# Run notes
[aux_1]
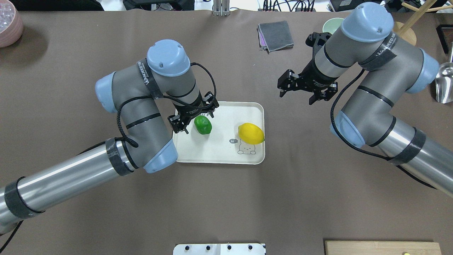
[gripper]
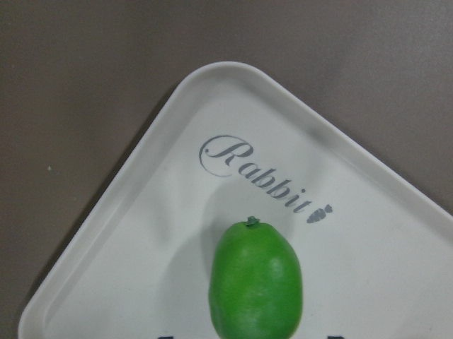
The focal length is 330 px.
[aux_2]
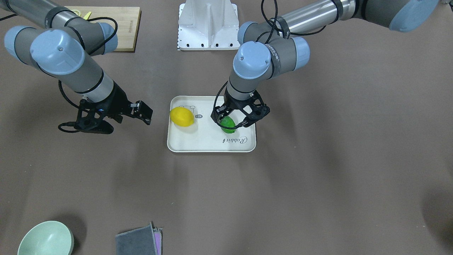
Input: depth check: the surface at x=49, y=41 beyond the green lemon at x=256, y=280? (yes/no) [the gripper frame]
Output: Yes
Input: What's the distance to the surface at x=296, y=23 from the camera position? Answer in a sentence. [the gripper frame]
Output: In camera coordinates, the surface at x=296, y=23 has a depth of 0.192 m.
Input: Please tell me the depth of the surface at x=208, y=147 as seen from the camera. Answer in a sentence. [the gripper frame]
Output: Along the camera's viewing axis, the surface at x=208, y=147 is 0.197 m out.
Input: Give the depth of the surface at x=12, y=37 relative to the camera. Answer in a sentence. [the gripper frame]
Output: Looking through the camera, the surface at x=12, y=37 is about 0.184 m away.
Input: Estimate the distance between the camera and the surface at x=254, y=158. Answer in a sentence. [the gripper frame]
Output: The scene depth at the surface at x=254, y=158 is 0.199 m.
